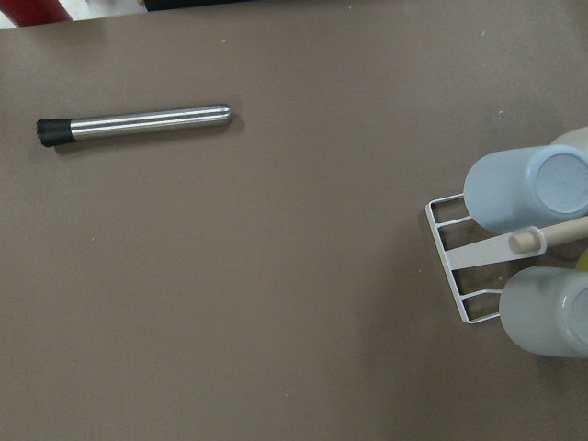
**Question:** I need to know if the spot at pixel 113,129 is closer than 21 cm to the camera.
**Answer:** nope

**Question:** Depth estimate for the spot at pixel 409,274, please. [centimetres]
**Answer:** 44.8 cm

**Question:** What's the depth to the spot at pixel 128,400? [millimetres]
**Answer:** 421 mm

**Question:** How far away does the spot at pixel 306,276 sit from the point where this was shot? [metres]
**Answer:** 0.447 m

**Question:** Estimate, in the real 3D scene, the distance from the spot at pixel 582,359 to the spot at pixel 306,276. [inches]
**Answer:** 11.5 in

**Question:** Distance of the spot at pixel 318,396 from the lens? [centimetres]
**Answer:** 42.4 cm

